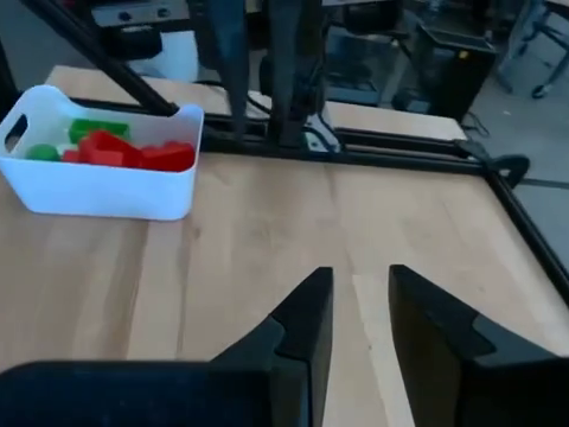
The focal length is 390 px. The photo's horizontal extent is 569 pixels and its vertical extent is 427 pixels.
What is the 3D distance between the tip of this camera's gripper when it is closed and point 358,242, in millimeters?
399

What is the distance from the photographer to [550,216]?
6.495 feet

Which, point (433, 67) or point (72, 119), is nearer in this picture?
point (72, 119)

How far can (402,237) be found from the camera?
519 millimetres

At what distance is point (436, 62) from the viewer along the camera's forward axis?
214.3 cm

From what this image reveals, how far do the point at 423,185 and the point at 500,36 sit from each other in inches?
153.12

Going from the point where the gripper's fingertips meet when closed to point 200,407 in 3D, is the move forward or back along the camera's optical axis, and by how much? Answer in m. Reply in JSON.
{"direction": "back", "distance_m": 0.070}

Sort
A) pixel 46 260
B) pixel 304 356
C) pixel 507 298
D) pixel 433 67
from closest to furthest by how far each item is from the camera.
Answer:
pixel 304 356
pixel 46 260
pixel 507 298
pixel 433 67

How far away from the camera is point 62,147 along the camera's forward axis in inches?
19.26

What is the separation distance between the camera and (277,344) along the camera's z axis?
63 millimetres

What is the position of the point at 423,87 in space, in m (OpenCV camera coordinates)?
(0.849, -0.768, 2.257)

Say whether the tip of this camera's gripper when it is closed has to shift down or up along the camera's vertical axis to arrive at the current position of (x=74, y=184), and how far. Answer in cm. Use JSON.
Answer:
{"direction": "up", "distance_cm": 4.9}

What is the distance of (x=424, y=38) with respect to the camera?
220.0cm

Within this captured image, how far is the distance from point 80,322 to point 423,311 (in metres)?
0.376

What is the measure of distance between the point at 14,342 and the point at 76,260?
0.091 metres

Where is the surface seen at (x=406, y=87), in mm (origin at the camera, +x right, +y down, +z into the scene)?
(764, -791, 2337)

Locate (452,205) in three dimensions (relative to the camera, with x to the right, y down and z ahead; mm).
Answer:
(267, -12, 587)

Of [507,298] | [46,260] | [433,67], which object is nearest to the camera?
[46,260]

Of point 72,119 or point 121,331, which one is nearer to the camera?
point 121,331

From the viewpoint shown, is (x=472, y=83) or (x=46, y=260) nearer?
(x=46, y=260)

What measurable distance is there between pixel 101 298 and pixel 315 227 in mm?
257

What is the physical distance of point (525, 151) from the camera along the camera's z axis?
94.67 inches

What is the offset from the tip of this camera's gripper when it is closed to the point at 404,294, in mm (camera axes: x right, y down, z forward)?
(6, -1, -24)

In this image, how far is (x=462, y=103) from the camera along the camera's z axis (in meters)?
2.384

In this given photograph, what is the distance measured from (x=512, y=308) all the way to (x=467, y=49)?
210.4 centimetres

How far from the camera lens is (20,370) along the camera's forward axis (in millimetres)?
38

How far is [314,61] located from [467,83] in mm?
2192
